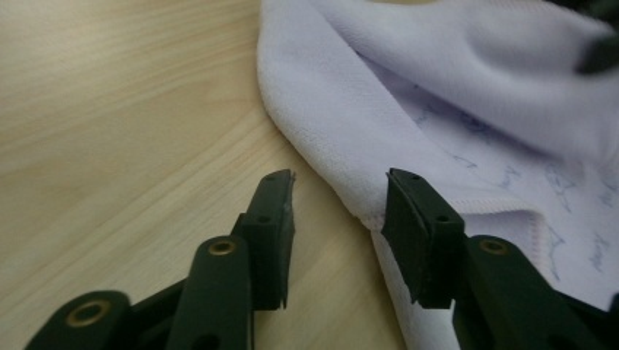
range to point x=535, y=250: 5.4 inches
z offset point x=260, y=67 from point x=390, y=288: 1.3 inches
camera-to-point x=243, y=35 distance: 7.5 inches
